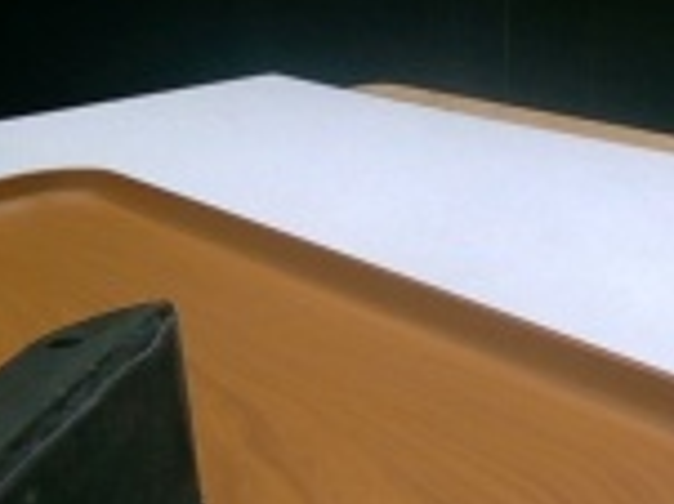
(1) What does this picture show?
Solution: A brown wood-grain surface with a raised rim lies in front of a plain white surface, with a dark background and part of a dark object at the lower left.
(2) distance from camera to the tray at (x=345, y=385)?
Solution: 283 mm
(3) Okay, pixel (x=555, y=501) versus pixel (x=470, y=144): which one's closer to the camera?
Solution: pixel (x=555, y=501)
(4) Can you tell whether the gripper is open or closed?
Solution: No, only one dark finger-like part is in view at the lower left, so it isn't clear whether the gripper is open or closed.
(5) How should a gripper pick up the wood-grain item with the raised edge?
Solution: Grip its rim and keep it level.
